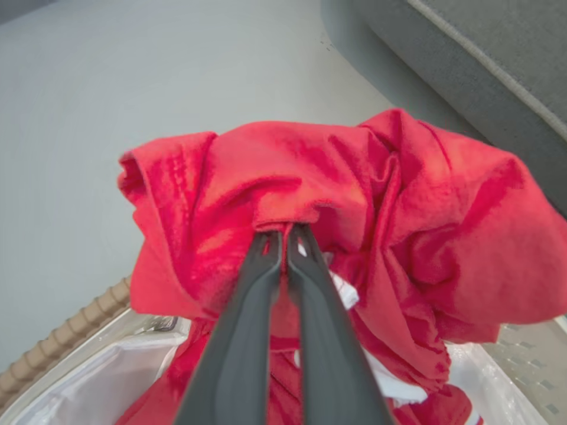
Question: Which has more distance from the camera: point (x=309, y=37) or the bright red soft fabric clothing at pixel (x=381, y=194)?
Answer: Point (x=309, y=37).

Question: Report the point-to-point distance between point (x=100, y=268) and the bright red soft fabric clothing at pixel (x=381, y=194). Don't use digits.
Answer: Twenty-seven centimetres.

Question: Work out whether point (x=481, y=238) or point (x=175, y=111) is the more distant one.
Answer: Point (x=175, y=111).

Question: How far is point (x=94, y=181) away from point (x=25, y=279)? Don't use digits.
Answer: Eleven centimetres.

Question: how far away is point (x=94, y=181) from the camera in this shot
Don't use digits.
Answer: Twenty-nine centimetres.

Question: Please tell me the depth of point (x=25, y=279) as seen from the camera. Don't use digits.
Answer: Twenty-six centimetres.

